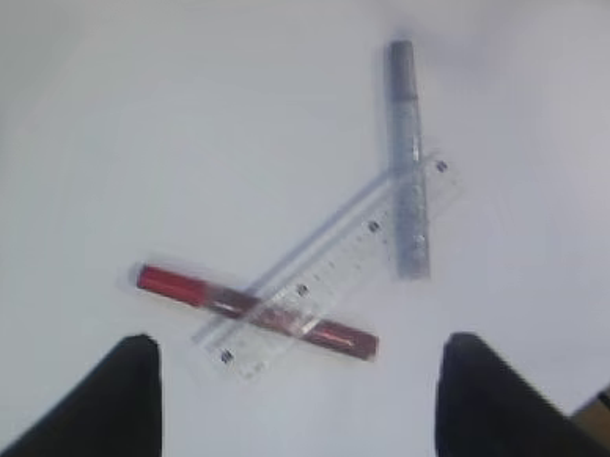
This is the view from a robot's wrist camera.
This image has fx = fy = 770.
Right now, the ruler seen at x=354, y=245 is 11.5 inches from the gripper tips.
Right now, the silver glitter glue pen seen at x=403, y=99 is 11.9 inches from the gripper tips.
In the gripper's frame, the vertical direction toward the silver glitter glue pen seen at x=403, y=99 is down.
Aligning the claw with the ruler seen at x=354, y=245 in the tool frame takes 1.2 inches right and 4.1 inches down.
